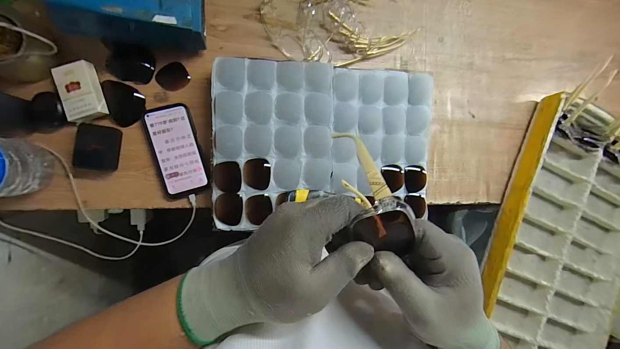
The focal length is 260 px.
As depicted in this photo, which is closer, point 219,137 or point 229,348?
point 229,348

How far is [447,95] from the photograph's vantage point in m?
0.616

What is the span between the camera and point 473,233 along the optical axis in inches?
27.23

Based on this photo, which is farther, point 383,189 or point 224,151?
point 224,151

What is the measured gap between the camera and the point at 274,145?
1.534 ft

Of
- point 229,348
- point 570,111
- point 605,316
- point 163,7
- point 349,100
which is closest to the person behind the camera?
point 229,348

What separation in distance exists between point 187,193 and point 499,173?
27.80 inches

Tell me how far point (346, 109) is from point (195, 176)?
30.9cm

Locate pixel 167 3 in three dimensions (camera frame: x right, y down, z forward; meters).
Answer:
(-0.214, -0.257, 0.392)

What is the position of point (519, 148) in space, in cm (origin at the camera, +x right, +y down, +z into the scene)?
(50.8, -6.2, 63.4)

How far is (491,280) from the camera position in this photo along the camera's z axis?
0.594 m

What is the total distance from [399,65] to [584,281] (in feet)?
2.461

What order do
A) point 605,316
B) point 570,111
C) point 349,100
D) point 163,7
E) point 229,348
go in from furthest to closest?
point 605,316 → point 570,111 → point 349,100 → point 163,7 → point 229,348

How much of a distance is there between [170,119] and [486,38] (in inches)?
28.82

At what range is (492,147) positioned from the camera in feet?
2.070

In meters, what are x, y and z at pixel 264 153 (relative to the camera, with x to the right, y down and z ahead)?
(-0.081, -0.038, 0.465)

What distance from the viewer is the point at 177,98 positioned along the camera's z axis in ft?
1.612

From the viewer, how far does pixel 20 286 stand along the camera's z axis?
548 mm

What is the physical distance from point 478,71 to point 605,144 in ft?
1.151

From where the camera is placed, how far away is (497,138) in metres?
0.629

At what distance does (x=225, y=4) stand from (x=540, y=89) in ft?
2.496

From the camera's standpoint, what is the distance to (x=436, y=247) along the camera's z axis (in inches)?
8.21

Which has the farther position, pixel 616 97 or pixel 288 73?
pixel 616 97
